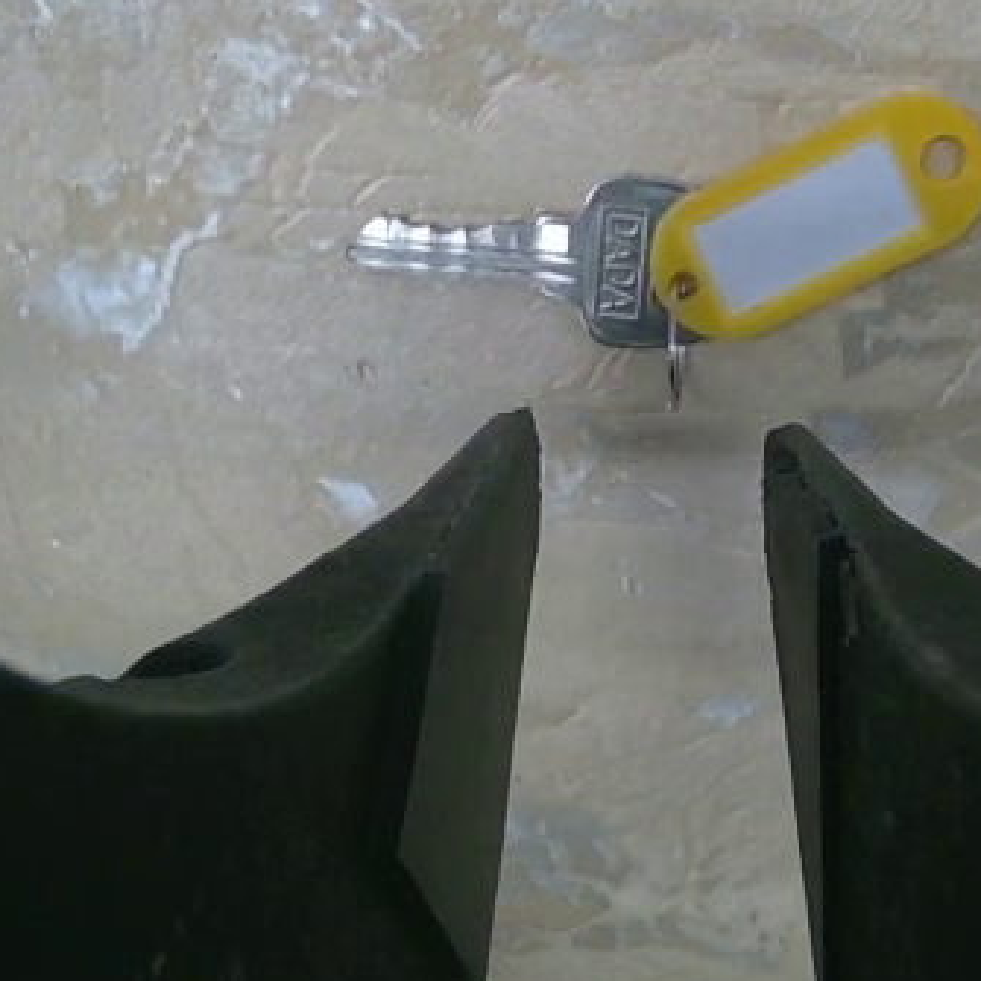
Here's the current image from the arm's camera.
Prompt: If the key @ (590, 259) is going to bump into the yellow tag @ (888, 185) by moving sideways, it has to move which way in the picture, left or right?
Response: right

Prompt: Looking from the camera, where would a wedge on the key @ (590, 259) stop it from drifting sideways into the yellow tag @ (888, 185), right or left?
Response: right

